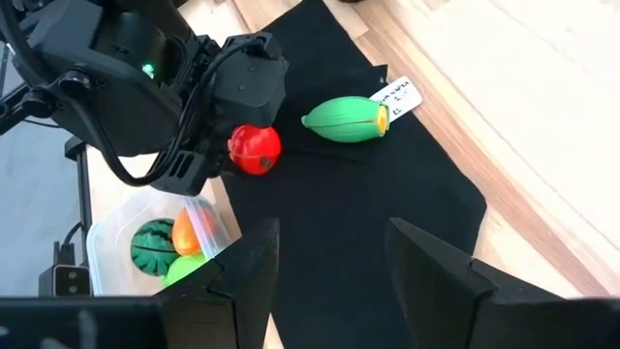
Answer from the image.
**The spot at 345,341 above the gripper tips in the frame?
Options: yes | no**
no

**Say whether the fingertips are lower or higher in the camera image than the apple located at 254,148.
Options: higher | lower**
lower

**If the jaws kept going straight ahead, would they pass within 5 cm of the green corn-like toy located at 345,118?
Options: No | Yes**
Yes

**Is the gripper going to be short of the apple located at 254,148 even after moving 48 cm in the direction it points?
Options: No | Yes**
No

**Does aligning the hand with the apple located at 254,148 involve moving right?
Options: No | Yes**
No

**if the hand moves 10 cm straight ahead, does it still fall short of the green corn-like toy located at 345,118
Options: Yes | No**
Yes

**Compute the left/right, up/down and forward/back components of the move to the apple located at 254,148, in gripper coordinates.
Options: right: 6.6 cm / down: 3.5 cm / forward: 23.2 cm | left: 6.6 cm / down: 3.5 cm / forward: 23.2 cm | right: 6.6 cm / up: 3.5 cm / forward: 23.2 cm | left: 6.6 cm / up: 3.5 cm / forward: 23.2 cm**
left: 6.6 cm / down: 3.5 cm / forward: 23.2 cm

